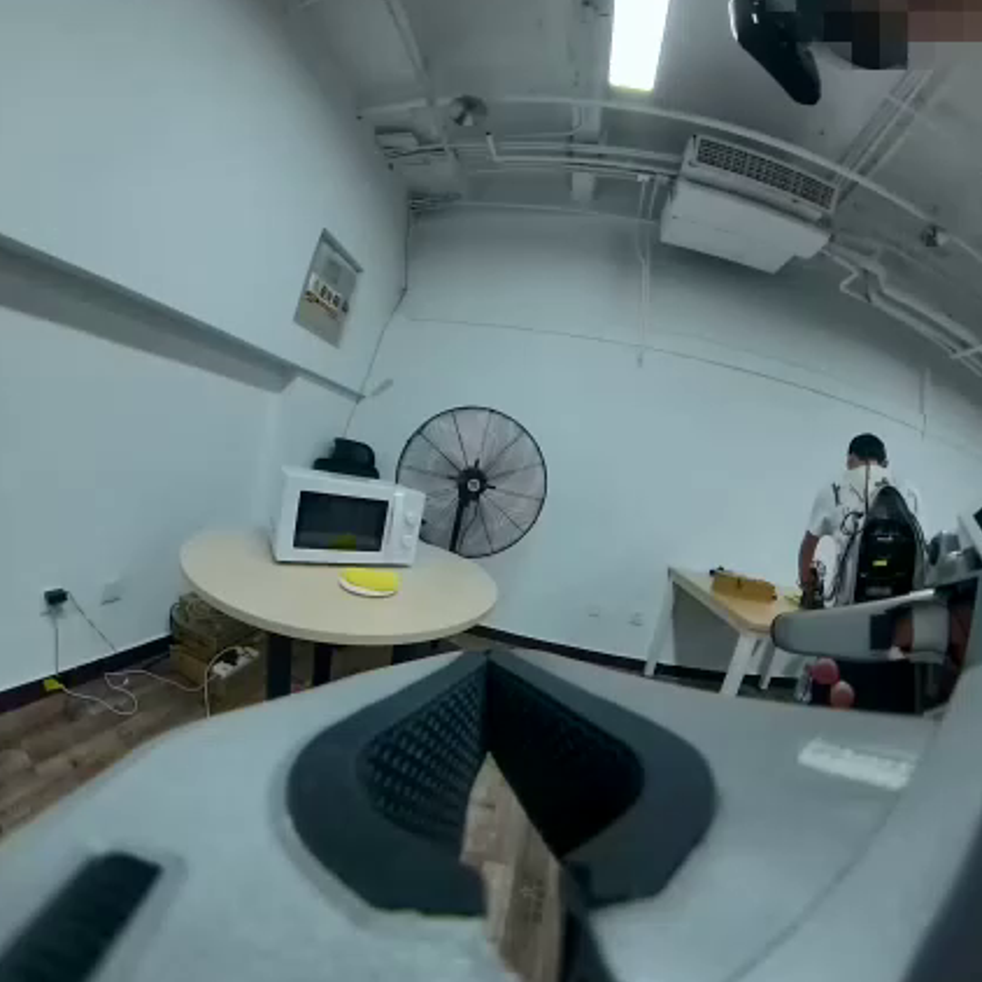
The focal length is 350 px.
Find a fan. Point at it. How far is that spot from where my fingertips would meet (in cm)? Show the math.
Where the fingertips would meet: at (501, 644), depth ≈ 11.0 cm
Fan: at (475, 466), depth ≈ 181.5 cm
Ahead = object depth − fingertip depth = 181.5 − 11.0 = 170.5 cm
Right of the fingertips ≈ -1.3 cm
Down from the fingertips ≈ -13.7 cm
Distance = √(ahead² + right² + down²) = √(170.5² + (-1.3)² + (-13.7)²) = 171.1 cm
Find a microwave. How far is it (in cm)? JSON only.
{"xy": [331, 520], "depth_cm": 97.7}
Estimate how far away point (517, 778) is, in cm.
8.7
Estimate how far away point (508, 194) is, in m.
2.21
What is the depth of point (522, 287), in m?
2.27
